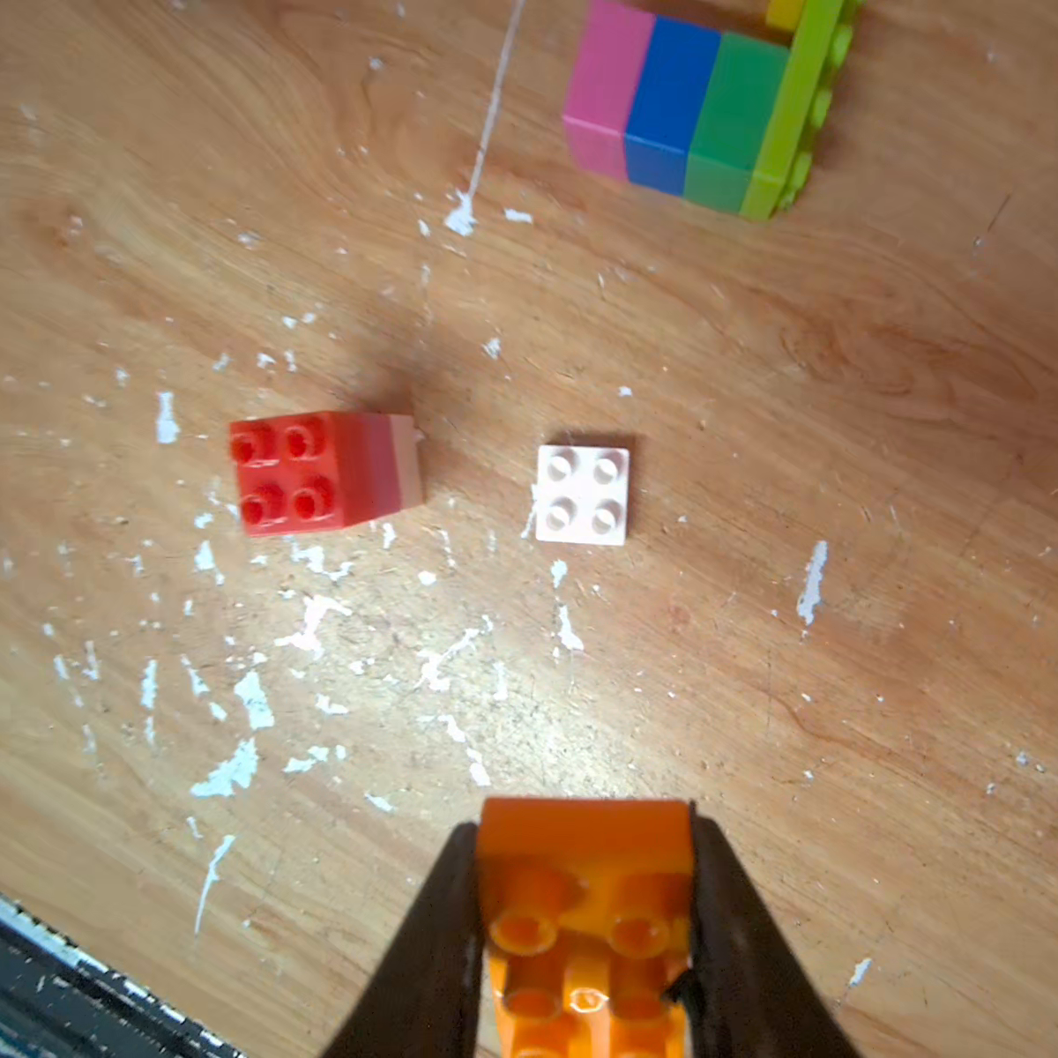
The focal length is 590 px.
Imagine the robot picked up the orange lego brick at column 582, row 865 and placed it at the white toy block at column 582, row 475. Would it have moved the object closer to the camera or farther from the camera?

farther

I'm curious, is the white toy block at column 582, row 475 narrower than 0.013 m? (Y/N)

N.

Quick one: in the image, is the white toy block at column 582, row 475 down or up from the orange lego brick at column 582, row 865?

up

